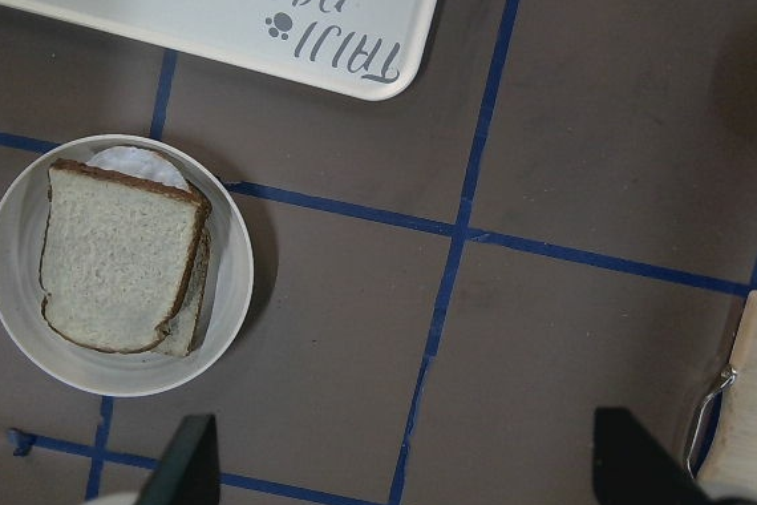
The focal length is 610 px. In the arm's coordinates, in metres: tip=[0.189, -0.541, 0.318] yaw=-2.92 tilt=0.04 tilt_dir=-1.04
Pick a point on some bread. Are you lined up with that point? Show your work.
Bread: pixel (121, 241)
Spot straight below the gripper: (377, 251)
Gap right in the image ≈ -0.185 m
Gap up in the image ≈ 0.017 m
Image right, in the arm's axes = (cos(yaw), sin(yaw)) = (cos(-2.92), sin(-2.92)) = (-0.976, -0.220)
Image up, in the arm's axes = (-sin(yaw), cos(yaw)) = (0.220, -0.976)
Move = gap right × image right + gap up × image up = -0.185 × (-0.976, -0.220) + 0.017 × (0.220, -0.976) = (0.184, 0.024) m
Goal = tip + move = (0.189, -0.541) + (0.184, 0.024) = (0.373, -0.517) m
Distance to move = √(0.184² + 0.024²) = 0.186 m
Lined up (within 0.02 m)? 0.186 ≥ 0.02, so no
